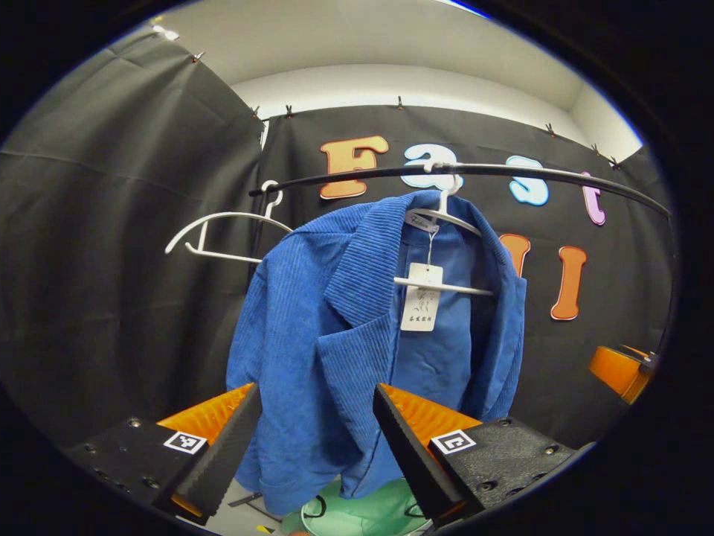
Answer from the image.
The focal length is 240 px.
The camera sees the spot at 290,313 at a depth of 20.4 cm.
In terms of distance to the camera, between the spot at 487,322 and the blue jacket at 359,350 the larger belongs to the spot at 487,322.
The collar at 367,260 sits 21.8 cm from the camera.
